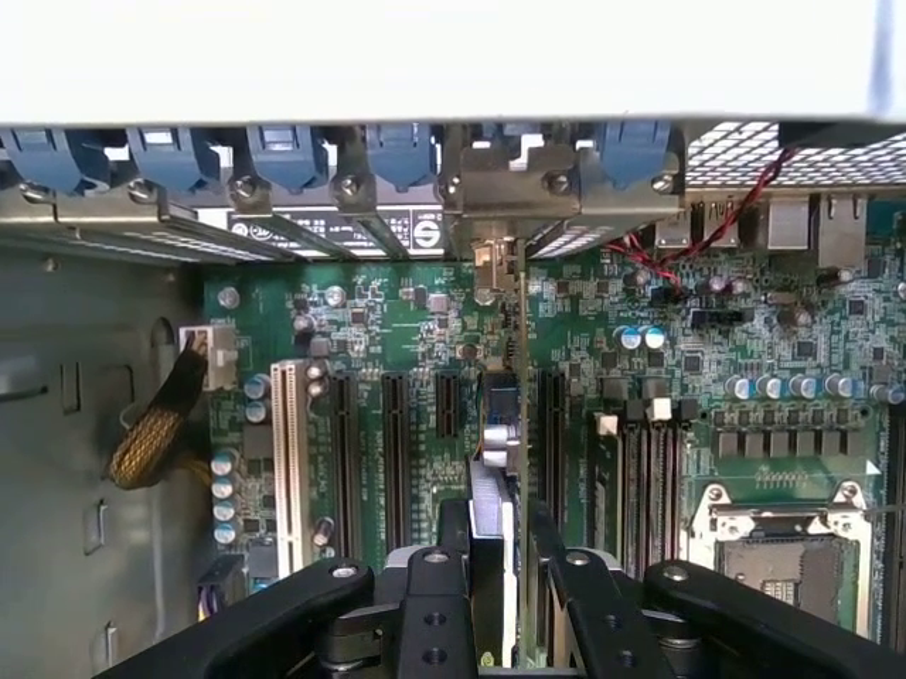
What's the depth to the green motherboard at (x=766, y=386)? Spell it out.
Twenty-one centimetres
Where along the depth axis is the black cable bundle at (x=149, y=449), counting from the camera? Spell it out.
Fifteen centimetres
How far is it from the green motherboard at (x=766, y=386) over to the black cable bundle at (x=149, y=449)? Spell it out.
Twenty-one centimetres
